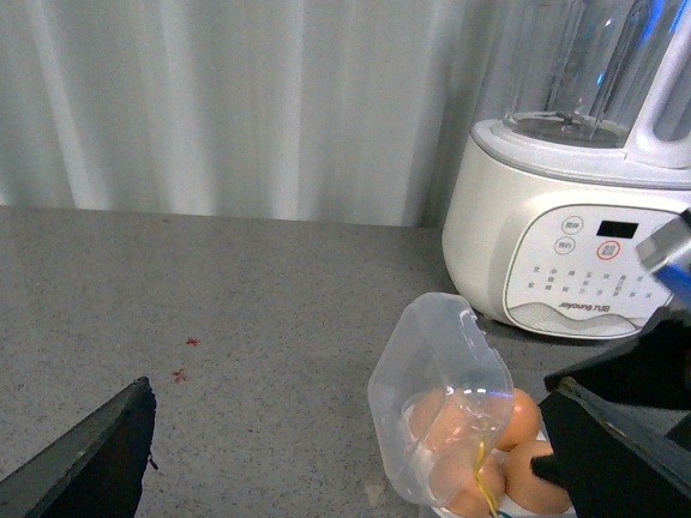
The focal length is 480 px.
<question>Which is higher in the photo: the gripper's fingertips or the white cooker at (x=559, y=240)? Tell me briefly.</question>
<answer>The white cooker at (x=559, y=240) is higher in the photo.</answer>
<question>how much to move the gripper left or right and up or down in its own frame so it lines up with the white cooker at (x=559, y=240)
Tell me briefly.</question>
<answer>You'd move 206 millimeters right and 92 millimeters down.</answer>
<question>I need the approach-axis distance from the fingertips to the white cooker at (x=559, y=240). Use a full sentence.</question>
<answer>Moving straight along its axis, the tool tip reaches the level of the white cooker at (x=559, y=240) after 294 millimeters.</answer>
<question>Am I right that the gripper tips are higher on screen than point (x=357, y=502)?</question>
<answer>Yes.</answer>
